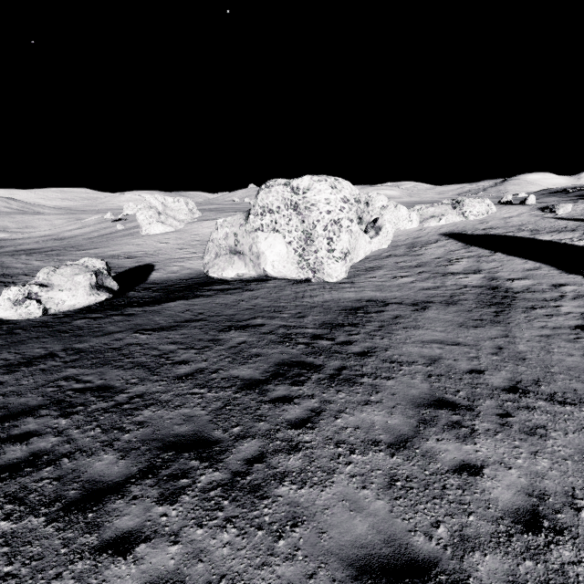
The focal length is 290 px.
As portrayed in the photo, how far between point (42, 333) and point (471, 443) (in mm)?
16463

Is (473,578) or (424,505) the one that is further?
(424,505)

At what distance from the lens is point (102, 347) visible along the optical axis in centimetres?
1125

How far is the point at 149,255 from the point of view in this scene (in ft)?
140

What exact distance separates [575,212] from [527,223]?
22.7ft

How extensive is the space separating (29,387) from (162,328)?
203 inches

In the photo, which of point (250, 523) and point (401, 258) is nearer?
point (250, 523)

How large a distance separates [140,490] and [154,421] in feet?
6.32

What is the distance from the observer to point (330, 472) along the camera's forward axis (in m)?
5.35

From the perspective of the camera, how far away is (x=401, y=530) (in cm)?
434

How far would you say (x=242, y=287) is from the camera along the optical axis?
21531 millimetres

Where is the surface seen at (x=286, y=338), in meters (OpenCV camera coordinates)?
(-0.20, 1.85, 11.50)

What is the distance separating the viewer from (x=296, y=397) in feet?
25.1

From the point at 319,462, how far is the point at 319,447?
14.5 inches

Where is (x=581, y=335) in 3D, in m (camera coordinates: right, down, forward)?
(11.01, 1.65, 11.09)

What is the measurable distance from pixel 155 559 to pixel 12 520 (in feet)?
8.44

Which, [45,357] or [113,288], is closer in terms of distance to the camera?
[45,357]

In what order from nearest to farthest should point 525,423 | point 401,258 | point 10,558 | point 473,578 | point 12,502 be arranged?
point 473,578 → point 10,558 → point 12,502 → point 525,423 → point 401,258

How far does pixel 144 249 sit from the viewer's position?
46.4 m

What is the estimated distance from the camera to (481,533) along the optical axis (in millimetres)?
4293

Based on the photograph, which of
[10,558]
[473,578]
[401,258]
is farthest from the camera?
[401,258]

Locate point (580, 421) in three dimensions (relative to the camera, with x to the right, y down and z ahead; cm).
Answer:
(654, 292, 661)

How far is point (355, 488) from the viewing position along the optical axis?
5023mm
